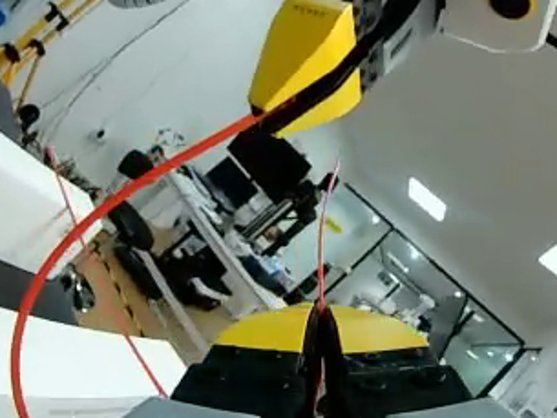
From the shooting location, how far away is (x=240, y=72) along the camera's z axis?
3.299 meters

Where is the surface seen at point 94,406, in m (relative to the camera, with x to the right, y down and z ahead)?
(-0.126, 0.138, 0.216)

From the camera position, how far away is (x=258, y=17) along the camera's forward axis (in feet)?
9.734

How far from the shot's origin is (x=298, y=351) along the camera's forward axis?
0.080m

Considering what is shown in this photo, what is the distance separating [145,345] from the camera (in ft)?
1.050

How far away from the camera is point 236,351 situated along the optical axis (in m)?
0.080

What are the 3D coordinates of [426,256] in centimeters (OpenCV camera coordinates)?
(218.3, 76.8, 546.7)

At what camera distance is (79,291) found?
178.7cm

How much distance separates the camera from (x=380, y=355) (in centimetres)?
7.7

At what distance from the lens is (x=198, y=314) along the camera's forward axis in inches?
123.01

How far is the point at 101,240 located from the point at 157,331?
29.93 inches

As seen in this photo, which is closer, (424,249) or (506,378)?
(506,378)

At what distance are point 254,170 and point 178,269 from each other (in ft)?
3.546

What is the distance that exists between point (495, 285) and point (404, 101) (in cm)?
289.4

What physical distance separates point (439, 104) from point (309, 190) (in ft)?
4.427

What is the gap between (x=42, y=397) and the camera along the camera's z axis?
169 mm

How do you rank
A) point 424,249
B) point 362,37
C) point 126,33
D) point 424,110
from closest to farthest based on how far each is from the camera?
1. point 362,37
2. point 126,33
3. point 424,110
4. point 424,249

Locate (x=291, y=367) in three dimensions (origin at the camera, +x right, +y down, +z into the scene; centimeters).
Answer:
(0.2, 3.2, 7.3)

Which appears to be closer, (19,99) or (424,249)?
(19,99)

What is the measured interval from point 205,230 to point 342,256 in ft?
12.757

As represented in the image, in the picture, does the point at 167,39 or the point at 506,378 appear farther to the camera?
the point at 506,378

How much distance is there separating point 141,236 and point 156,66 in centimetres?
155.1

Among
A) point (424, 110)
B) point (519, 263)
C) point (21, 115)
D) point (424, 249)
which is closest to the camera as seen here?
point (21, 115)
